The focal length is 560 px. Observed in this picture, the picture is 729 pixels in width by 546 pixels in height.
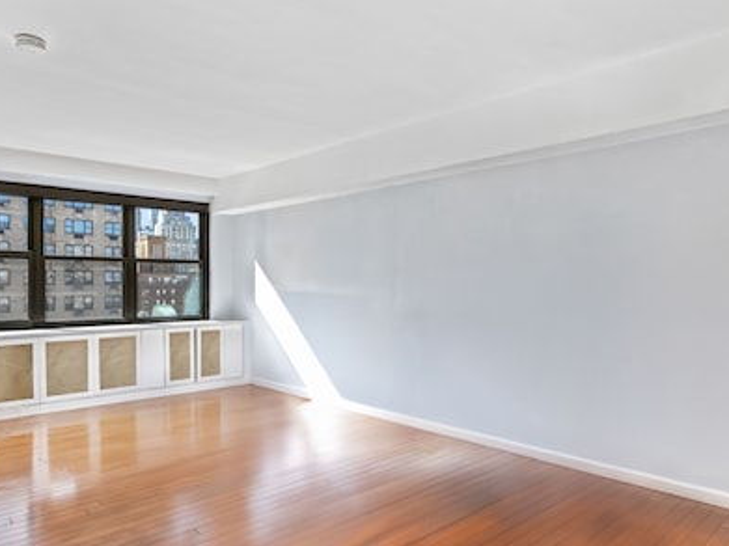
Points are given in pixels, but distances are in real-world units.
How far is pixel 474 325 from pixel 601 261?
121cm

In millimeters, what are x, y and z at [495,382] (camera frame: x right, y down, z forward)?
(1084, 919, 4666)

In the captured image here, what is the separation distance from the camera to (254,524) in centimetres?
316

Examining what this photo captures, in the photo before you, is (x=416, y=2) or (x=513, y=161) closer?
(x=416, y=2)

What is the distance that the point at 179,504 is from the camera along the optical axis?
343 cm

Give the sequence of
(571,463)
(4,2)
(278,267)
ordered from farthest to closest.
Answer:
(278,267)
(571,463)
(4,2)

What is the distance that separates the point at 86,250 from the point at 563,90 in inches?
213

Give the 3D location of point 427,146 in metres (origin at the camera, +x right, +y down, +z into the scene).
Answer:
(0.51, -1.01, 4.53)

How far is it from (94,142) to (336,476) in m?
3.75

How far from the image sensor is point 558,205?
14.0 feet

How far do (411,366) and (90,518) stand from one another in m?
2.99

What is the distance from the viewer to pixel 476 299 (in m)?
4.79

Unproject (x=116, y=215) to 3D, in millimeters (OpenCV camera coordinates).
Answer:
(-2976, -686, 6786)

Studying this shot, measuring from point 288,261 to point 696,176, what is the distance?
14.5ft

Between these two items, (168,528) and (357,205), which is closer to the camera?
(168,528)

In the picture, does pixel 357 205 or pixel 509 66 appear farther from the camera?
pixel 357 205

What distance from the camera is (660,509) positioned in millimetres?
3387

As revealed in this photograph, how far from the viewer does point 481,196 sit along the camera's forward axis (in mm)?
4783

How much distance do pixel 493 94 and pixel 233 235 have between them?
4.68 m

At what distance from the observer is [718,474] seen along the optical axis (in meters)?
3.45

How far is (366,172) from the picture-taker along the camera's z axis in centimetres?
503

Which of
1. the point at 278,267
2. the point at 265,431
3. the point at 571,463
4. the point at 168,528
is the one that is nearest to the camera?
the point at 168,528

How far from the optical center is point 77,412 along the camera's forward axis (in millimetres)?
5712
